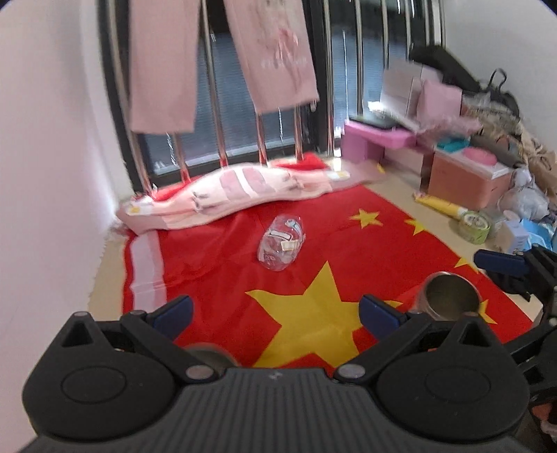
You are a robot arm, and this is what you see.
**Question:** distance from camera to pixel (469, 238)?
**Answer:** 47.5 cm.

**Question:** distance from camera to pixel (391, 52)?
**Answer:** 81.1 cm.

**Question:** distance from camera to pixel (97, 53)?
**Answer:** 52.5 cm.

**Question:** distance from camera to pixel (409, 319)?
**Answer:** 9.7 cm.

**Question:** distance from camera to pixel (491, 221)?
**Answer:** 46.2 cm.

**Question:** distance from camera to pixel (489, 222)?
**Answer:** 46.7 cm.

